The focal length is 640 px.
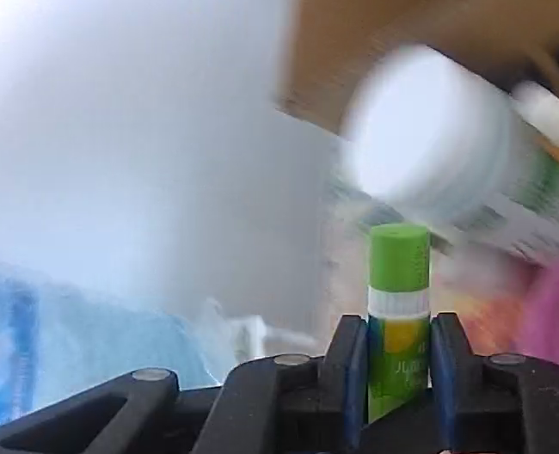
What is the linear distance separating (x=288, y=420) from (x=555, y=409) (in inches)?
1.49

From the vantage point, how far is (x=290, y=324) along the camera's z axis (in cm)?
100.3

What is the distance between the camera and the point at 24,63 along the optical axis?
2.717 feet

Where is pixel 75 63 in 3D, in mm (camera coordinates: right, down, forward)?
(-298, -226, 870)

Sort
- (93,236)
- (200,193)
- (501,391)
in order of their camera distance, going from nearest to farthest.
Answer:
1. (501,391)
2. (93,236)
3. (200,193)

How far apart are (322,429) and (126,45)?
0.907 metres

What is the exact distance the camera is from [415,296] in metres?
0.120

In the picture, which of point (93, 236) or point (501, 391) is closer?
point (501, 391)

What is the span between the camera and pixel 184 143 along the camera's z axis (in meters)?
0.948

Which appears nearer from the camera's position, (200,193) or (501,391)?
(501,391)

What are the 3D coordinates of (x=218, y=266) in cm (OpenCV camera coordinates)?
(-9.0, 5.8, 95.3)

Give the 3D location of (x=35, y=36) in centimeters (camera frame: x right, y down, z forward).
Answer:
(-35.3, -25.9, 84.0)

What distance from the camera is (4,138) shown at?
0.804 meters

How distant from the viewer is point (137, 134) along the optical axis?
2.982 feet

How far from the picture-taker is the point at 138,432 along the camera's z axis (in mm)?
77

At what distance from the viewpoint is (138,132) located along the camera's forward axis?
0.911 meters

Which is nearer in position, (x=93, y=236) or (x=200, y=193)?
(x=93, y=236)

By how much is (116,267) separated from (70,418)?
2.661 ft

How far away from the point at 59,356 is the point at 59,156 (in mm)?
360

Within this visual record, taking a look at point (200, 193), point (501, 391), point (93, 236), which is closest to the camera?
point (501, 391)

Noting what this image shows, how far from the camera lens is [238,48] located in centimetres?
102.2

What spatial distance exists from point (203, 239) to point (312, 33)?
27.63 inches

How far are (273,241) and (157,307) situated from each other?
8.69 inches
